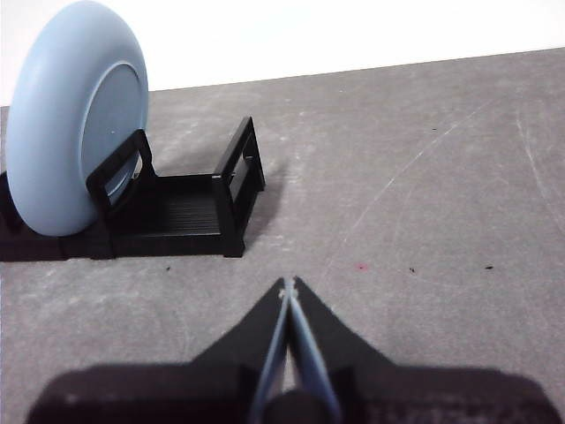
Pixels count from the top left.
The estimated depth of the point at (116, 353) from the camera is 26.8 cm.
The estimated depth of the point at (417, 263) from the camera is 30.0 cm.
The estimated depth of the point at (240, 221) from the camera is 35.4 cm.
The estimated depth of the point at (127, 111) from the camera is 36.7 cm.
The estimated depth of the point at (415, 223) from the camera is 33.9 cm.
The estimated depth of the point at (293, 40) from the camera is 73.0 cm.
